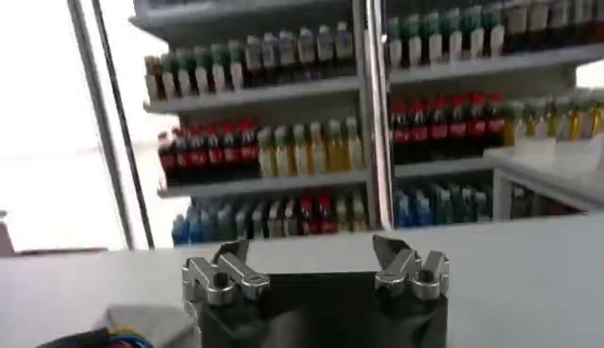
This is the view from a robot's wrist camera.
is the camera less than 200 mm away from point <96, 283>
nope
which one is more distant point <468, 231> or point <137, 86>
point <137, 86>
Could you work out the distance between point <468, 231> and point <73, 80>, in millimetres? Leave out the unit.
2306
Estimate the distance that separates point <21, 318> and point <137, 86>. Answer in millimetres. Leave out the unit.
1811
i need the depth for point <73, 80>
Answer in millimetres. Leave out the unit.
1889
Is point <533, 237> or is point <21, 318> the farther one from the camera?
point <533, 237>
400 mm: is point <374, 17> farther than that from the camera?
yep
